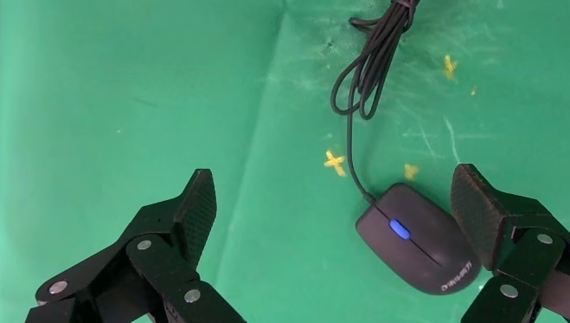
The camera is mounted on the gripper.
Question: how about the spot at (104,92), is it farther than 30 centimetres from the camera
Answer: No

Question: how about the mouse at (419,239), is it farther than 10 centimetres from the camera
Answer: Yes

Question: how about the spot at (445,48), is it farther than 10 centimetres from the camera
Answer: Yes

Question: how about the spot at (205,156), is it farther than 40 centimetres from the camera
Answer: No

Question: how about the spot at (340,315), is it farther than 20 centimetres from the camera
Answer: Yes

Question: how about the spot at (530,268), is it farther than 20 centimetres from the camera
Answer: No

